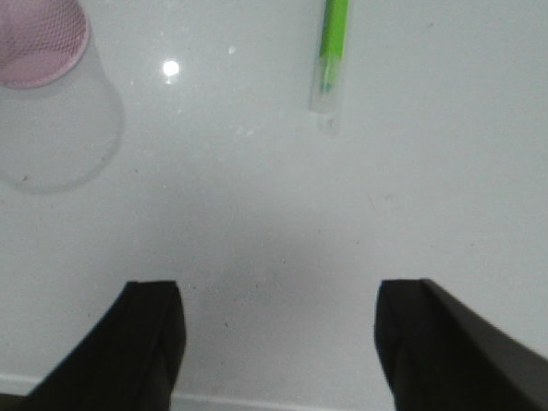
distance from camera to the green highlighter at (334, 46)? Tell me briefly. The depth of the green highlighter at (334, 46) is 12.4 in.
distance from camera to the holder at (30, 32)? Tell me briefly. The depth of the holder at (30, 32) is 10.5 in.
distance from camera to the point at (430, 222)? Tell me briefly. The depth of the point at (430, 222) is 11.5 in.
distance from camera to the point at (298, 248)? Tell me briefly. The depth of the point at (298, 248) is 11.3 in.
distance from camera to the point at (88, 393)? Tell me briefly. The depth of the point at (88, 393) is 2.9 in.
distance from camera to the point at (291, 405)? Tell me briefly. The depth of the point at (291, 405) is 10.4 in.
